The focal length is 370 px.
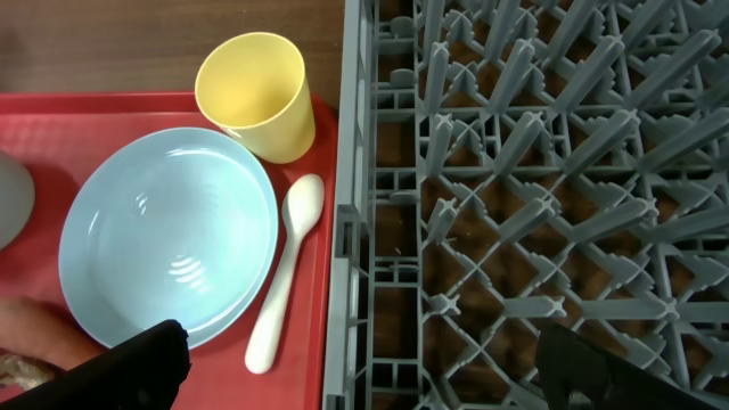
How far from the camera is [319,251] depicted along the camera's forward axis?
0.292 m

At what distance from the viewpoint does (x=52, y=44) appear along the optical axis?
0.395m

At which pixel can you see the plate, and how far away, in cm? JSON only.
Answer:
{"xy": [169, 232], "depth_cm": 31.1}

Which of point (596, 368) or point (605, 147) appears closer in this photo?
point (596, 368)

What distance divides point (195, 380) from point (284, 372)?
2.73 inches

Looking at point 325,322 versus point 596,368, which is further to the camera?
point 325,322

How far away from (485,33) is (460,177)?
0.144 metres

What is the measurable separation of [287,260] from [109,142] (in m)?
0.217

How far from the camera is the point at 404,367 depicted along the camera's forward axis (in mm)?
257

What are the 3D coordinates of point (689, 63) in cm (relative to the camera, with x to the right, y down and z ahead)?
(20.8, -8.9, 23.2)

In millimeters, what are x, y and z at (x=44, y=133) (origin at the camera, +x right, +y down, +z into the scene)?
(-310, -69, 359)

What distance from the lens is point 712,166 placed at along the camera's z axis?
0.887ft

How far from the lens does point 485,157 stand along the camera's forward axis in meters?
0.288

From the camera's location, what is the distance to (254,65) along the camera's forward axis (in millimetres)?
277

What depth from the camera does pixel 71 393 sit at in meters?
0.059

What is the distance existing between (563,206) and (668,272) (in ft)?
0.267

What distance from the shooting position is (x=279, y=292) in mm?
281

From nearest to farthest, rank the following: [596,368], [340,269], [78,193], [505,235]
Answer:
[596,368], [340,269], [505,235], [78,193]
